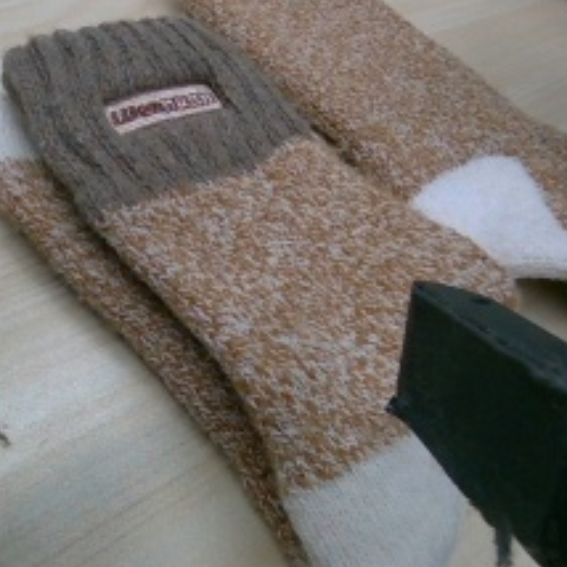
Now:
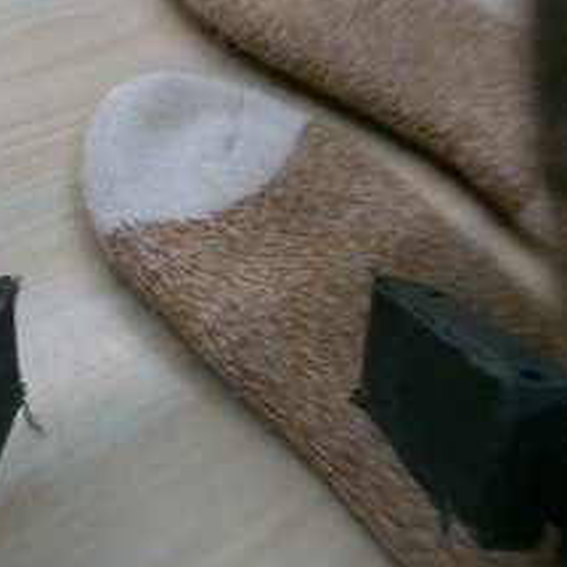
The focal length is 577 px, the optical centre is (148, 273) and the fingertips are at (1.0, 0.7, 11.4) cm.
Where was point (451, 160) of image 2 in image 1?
[352, 155]
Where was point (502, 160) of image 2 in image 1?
[392, 162]
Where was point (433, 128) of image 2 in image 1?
[342, 124]
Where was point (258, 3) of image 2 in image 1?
[230, 4]
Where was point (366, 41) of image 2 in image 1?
[319, 52]
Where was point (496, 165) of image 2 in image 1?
[386, 165]
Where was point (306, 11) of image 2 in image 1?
[276, 21]
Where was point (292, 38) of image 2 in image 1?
[247, 32]
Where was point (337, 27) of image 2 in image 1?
[296, 37]
